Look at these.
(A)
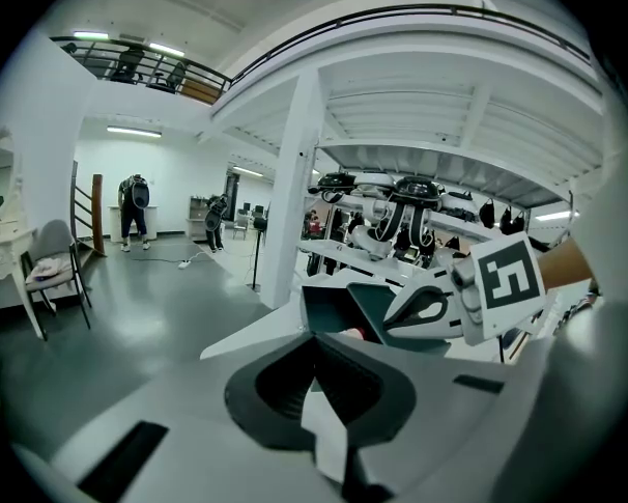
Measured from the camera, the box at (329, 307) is 0.41 metres away.
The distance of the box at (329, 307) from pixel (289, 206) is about 1.01 metres.
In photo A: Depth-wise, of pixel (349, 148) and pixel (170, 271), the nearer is pixel (349, 148).
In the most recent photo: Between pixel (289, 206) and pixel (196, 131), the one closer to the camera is pixel (289, 206).
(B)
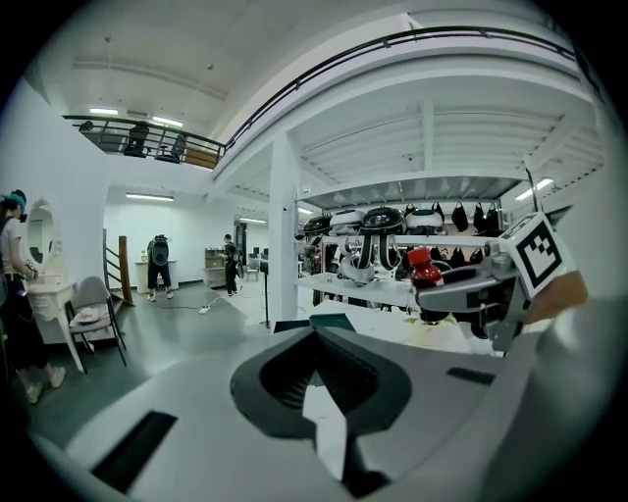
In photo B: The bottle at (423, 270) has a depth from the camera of 0.18 metres.
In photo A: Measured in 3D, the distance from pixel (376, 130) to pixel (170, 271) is 3.79 metres.
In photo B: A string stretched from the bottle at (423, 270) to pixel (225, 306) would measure 3.06 metres.
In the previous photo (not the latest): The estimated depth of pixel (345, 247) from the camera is 1.32 metres.
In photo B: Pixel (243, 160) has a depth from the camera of 2.00 metres.
